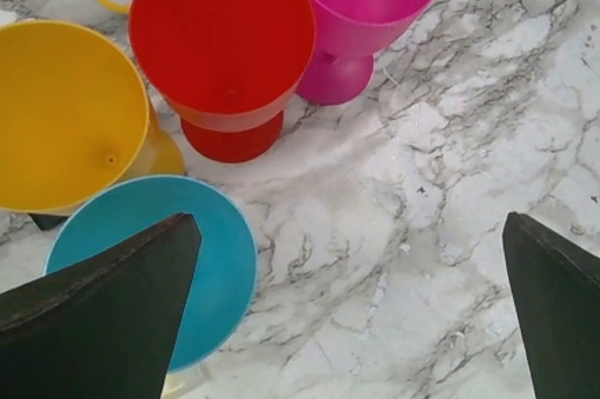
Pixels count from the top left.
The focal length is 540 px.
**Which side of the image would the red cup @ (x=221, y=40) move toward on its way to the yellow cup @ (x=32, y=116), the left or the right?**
left

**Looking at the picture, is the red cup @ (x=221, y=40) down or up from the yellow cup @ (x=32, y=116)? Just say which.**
up

